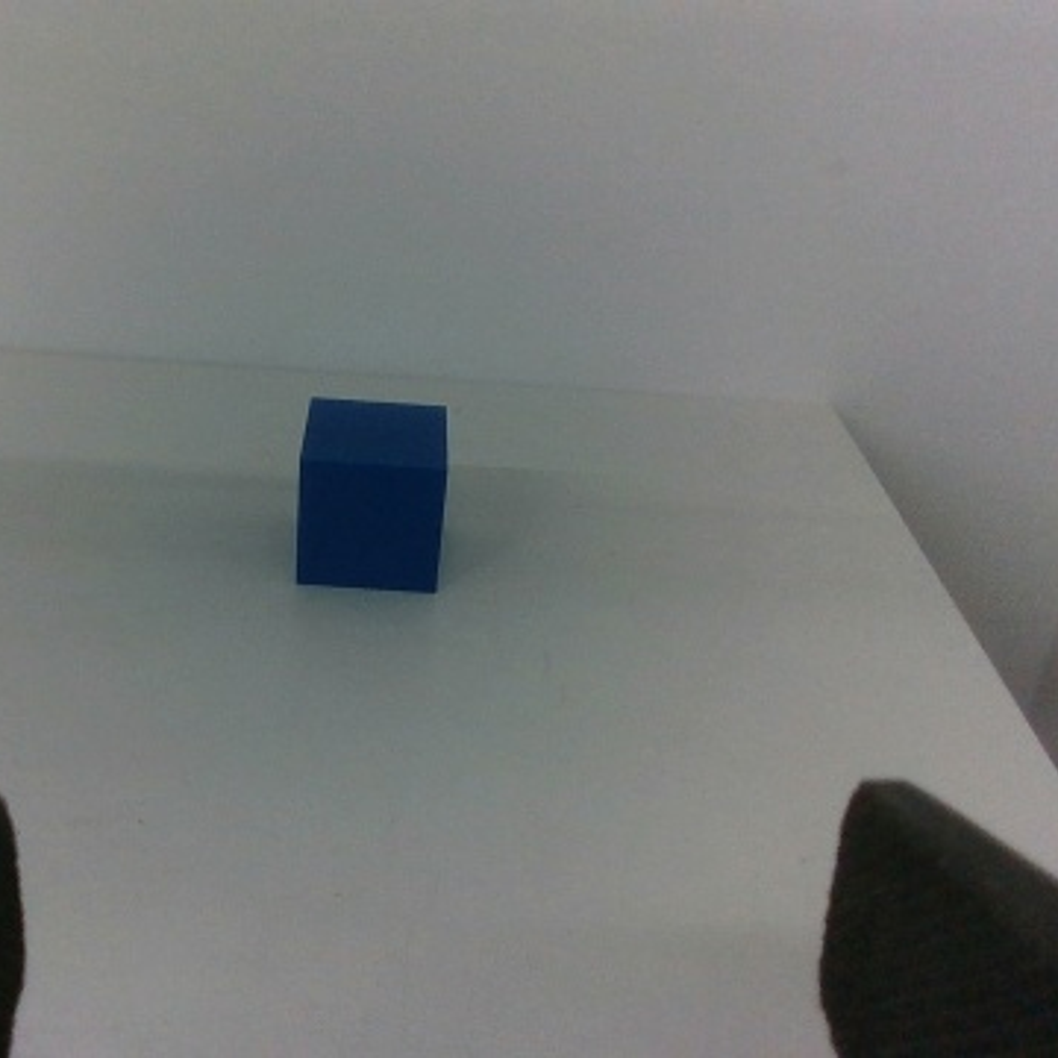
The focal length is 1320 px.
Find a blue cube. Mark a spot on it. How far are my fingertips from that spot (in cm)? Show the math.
Where the fingertips would meet: at (418, 894), depth ≈ 11.9 cm
Blue cube: at (374, 495), depth ≈ 45.6 cm
Ahead = object depth - fingertip depth = 45.6 - 11.9 = 33.7 cm
Right of the fingertips ≈ 0.6 cm
Down from the fingertips ≈ -4.6 cm
Distance = √(ahead² + right² + down²) = √(33.7² + 0.6² + (-4.6)²) = 34.0 cm
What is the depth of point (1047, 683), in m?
0.71
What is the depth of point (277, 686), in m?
0.42
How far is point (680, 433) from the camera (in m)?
0.61
